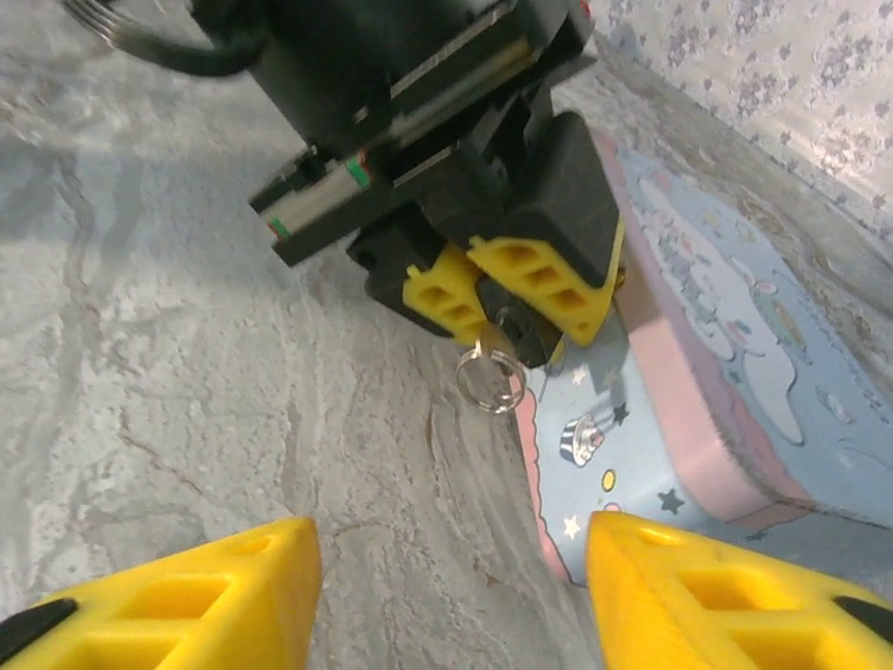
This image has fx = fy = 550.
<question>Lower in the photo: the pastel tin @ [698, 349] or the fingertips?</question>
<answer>the fingertips</answer>
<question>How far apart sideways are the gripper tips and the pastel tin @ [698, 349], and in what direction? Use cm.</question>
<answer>7.1 cm right</answer>
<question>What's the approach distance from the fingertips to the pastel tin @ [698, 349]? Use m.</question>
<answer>~0.071 m</answer>
